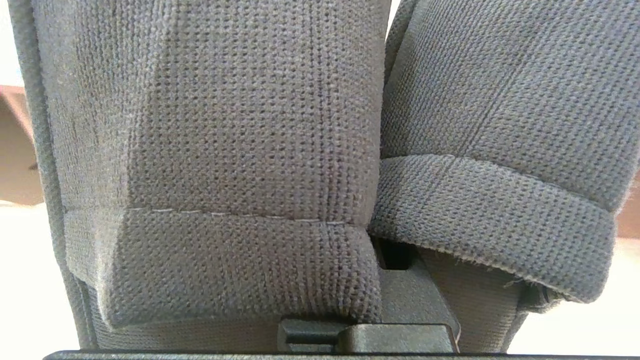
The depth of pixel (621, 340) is 75.2 cm.
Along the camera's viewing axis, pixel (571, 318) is 78.3 cm out.
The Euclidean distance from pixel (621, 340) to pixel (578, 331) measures 9.3 cm.
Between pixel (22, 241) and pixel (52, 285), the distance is 18.8 cm.
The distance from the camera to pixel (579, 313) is 79.1 cm.
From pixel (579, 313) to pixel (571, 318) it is 3.0 cm.
